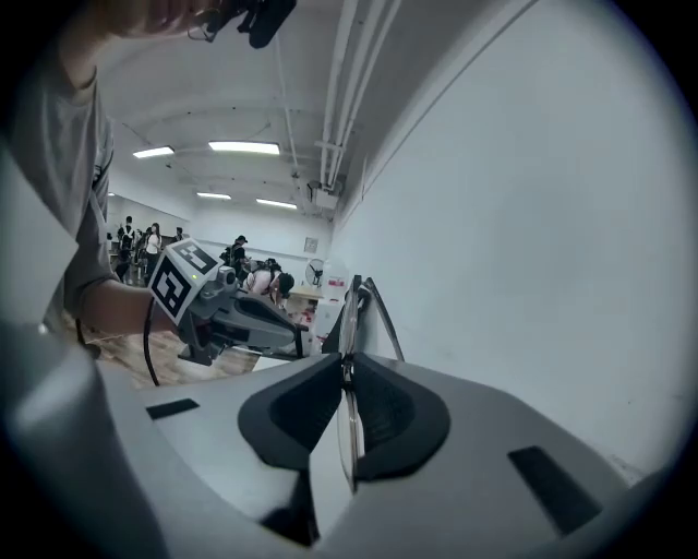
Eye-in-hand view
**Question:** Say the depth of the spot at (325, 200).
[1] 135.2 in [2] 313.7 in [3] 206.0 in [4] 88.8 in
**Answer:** [1] 135.2 in

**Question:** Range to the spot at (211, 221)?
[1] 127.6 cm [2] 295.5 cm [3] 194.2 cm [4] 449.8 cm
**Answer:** [4] 449.8 cm

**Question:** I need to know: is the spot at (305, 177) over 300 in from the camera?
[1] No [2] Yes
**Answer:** [1] No

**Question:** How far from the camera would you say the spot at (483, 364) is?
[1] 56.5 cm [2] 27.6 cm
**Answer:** [2] 27.6 cm

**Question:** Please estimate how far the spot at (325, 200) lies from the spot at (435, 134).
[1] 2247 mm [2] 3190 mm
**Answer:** [2] 3190 mm

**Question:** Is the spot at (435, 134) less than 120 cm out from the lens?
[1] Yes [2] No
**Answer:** [1] Yes

